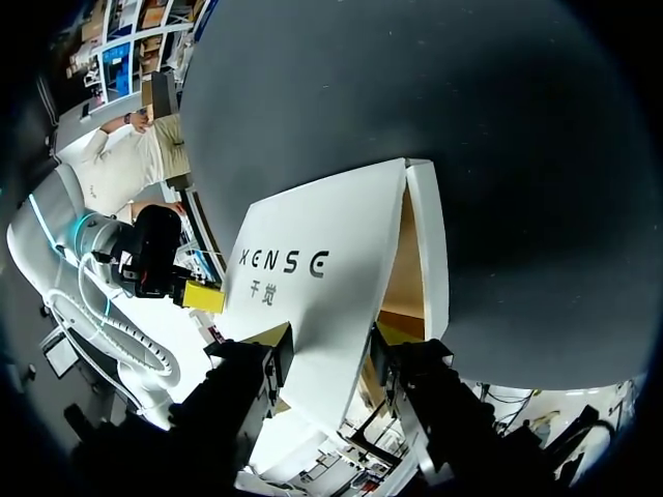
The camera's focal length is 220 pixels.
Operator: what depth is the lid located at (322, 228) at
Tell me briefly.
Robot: Around 14.4 centimeters.
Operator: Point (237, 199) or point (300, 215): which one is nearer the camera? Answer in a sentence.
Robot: Pretty sure it's point (300, 215).
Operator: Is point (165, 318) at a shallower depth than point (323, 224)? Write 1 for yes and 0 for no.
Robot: 0
